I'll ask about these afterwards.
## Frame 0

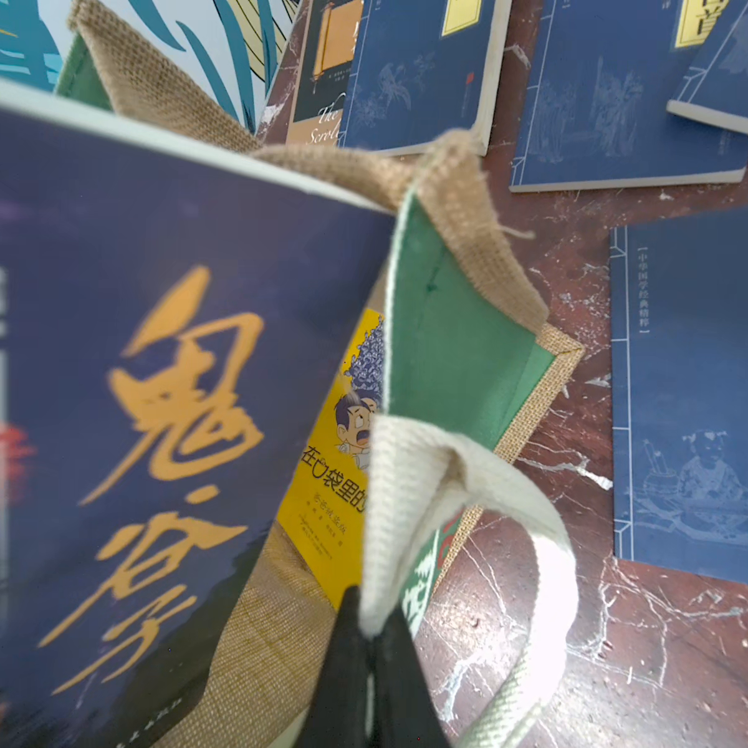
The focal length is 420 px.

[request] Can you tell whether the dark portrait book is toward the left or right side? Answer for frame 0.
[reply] left
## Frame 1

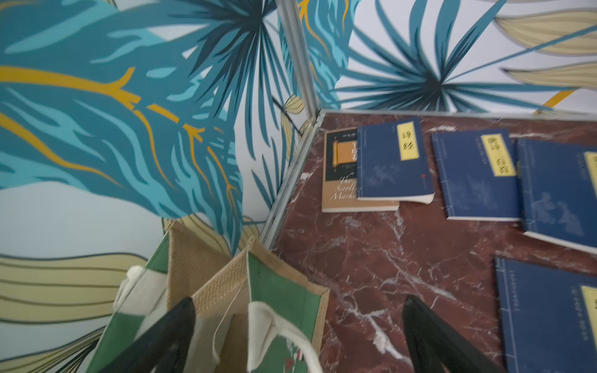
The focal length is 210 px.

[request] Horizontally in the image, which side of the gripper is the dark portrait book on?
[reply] right
